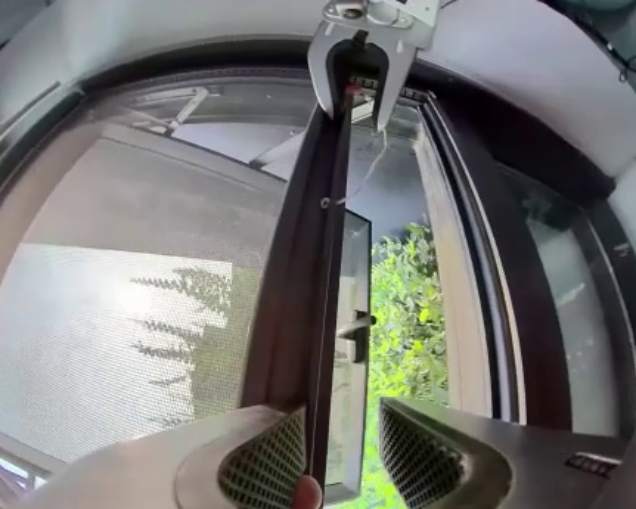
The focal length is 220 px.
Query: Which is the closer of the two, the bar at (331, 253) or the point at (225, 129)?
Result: the bar at (331, 253)
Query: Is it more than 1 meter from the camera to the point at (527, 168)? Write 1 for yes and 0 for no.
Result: 0
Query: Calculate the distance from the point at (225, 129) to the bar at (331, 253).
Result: around 0.489 meters
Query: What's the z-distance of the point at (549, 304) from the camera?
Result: around 0.133 meters
